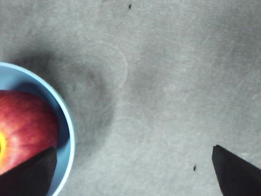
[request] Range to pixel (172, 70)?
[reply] Depth: 0.225 m.
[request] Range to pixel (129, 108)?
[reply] Depth: 0.226 m.
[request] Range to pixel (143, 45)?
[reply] Depth: 0.225 m.
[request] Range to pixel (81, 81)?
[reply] Depth: 0.227 m.
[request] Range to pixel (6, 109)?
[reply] Depth: 0.163 m.
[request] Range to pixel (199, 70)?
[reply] Depth: 0.224 m.
